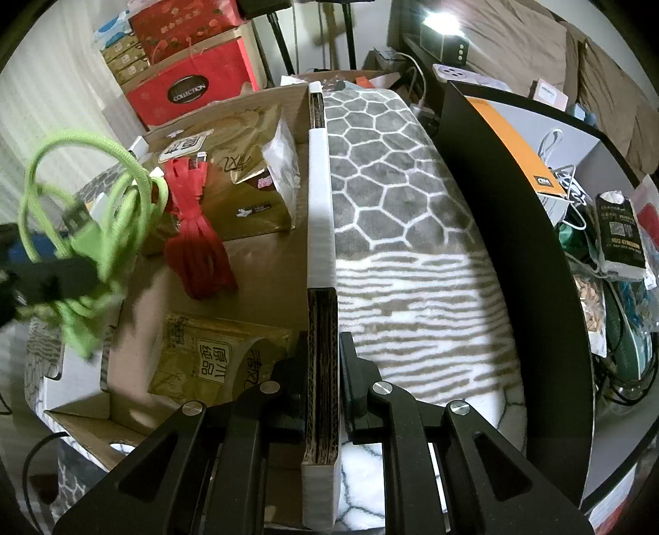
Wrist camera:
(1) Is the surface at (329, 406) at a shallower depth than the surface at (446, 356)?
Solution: Yes.
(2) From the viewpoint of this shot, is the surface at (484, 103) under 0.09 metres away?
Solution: No.
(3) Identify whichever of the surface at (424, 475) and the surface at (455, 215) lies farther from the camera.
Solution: The surface at (455, 215).
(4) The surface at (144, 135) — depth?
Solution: ~0.168 metres.
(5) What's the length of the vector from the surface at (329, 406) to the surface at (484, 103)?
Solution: ~0.261 metres.
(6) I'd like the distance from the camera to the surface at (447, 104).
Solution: ~0.174 metres.
